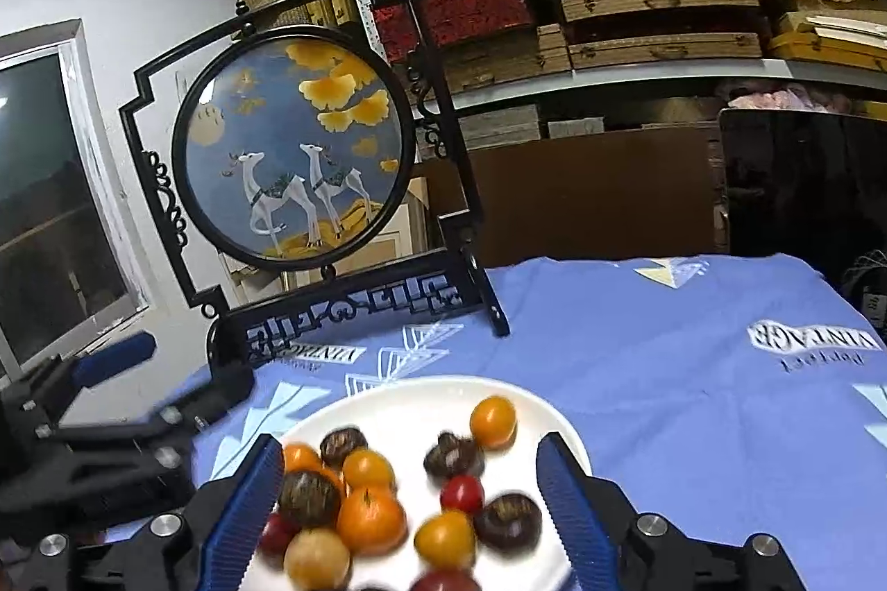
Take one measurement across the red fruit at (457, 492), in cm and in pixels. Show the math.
Physical size: about 2.7 cm
Edges: (442, 489), (484, 498)
Size in pixels = sqrt((484 - 442)^2 + (498 - 489)^2) = 43 px
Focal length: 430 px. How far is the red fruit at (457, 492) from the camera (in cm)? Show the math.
Distance from the camera = focal length * physical size / size in pixels = 430 * 2.7 / 43 = 27.0 cm
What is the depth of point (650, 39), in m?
0.747
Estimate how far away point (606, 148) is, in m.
0.941
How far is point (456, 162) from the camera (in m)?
0.472
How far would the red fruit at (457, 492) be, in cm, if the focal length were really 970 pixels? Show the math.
Distance from the camera = focal length * physical size / size in pixels = 970 * 2.7 / 43 = 60.9 cm
